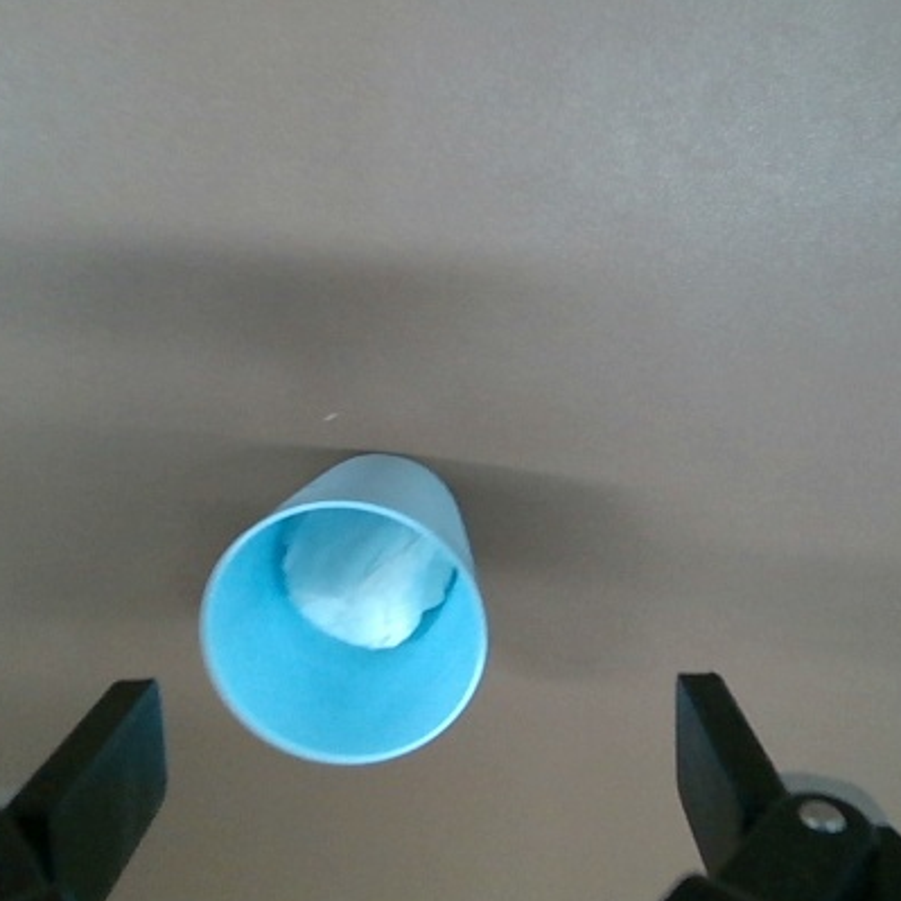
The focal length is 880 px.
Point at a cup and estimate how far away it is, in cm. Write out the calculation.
Pixel: (326, 698)
Edge pixels: (205, 650), (474, 582)
Apparent size = √((474 − 205)² + (650 − 582)²) = 277 px
Actual size ≈ 8.6 cm
Depth = focal length × actual size / apparent size = 880 × 8.6 / 277 = 27.3 cm
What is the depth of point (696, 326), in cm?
29.3
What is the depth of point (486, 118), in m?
0.284
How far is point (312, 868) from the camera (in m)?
0.341
